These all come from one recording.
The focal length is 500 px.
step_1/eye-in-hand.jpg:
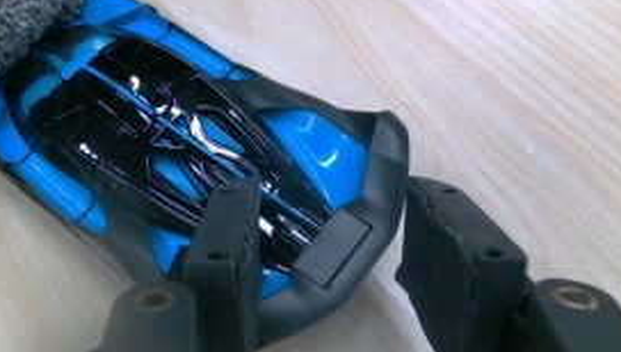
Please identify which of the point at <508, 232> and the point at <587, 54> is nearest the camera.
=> The closer one is the point at <508, 232>.
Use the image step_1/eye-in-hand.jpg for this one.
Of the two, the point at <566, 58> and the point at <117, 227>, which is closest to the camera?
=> It looks like the point at <117, 227> is nearer.
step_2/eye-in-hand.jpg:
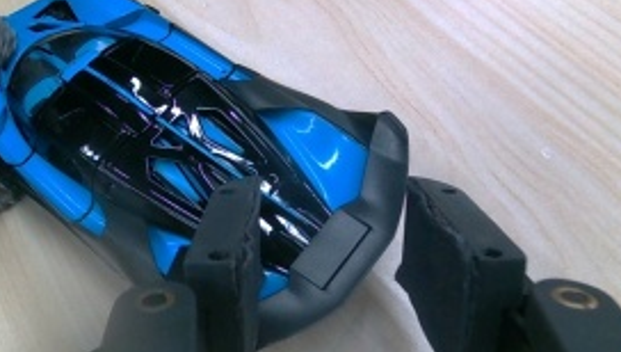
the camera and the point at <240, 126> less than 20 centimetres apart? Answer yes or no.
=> Yes.
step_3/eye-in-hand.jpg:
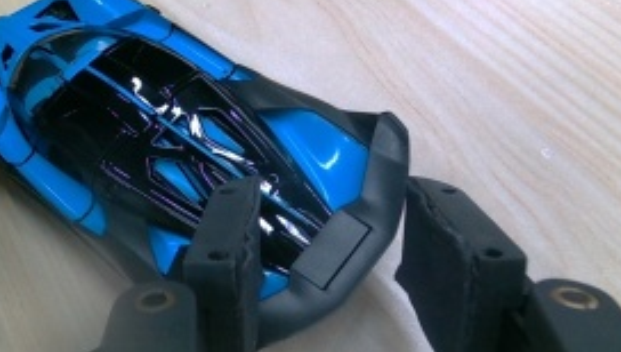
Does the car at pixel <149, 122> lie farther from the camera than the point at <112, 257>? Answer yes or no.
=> Yes.
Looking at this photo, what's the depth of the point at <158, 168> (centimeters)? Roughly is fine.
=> The camera is 10 centimetres from the point at <158, 168>.
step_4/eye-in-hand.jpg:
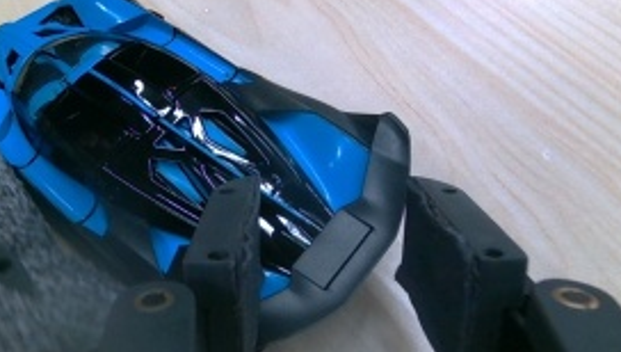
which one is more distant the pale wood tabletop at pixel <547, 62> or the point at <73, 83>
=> That would be the pale wood tabletop at pixel <547, 62>.
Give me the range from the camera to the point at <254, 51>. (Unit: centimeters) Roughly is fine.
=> Maybe 18 centimetres.
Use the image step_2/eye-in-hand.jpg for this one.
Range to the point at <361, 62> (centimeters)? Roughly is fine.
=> It's 17 centimetres away.
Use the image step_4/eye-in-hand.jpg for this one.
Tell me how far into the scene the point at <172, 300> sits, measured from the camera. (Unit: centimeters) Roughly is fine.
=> It's about 7 centimetres away.
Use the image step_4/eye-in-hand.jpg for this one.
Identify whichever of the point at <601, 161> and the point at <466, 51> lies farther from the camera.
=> The point at <466, 51> is farther.
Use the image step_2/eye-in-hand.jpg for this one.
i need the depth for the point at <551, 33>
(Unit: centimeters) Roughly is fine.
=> I'd estimate 18 centimetres.
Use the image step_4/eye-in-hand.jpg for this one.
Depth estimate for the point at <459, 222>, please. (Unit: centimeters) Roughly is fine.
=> It's about 8 centimetres away.
